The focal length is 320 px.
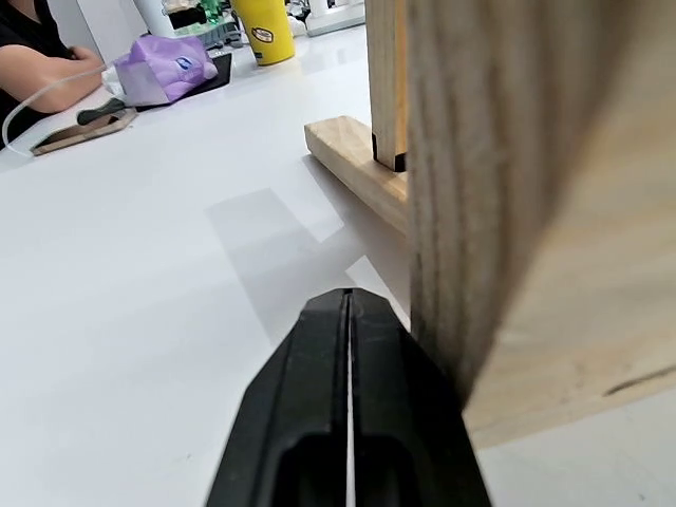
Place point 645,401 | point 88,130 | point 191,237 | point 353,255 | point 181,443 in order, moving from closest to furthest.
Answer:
point 645,401 < point 181,443 < point 353,255 < point 191,237 < point 88,130

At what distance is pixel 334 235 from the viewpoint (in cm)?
18.2

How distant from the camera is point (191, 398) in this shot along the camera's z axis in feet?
0.424

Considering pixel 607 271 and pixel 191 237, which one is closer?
pixel 607 271

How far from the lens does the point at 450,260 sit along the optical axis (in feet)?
0.215

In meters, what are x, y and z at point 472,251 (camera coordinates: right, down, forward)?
(0.024, -0.005, 0.061)

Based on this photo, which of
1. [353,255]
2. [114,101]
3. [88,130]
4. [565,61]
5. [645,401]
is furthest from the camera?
[114,101]

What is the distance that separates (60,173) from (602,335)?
1.648ft

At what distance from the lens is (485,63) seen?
4.6 centimetres

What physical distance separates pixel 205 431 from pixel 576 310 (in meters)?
0.123

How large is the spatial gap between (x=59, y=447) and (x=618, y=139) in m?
0.193

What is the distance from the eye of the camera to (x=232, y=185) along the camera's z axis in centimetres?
25.3

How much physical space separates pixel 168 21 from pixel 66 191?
1040 millimetres

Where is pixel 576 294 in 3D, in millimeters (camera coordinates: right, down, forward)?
(48, 4, 67)

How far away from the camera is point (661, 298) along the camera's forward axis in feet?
0.228

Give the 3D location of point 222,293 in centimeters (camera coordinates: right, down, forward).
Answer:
(-6.5, 0.9, 16.9)

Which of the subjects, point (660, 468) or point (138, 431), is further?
point (138, 431)

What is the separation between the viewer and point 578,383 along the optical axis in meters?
0.080

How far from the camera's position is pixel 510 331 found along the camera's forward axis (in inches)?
2.57

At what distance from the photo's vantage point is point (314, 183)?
22.8 cm

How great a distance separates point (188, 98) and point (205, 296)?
1.474 feet

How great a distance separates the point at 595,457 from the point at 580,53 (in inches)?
3.95

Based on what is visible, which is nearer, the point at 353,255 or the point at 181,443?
the point at 181,443
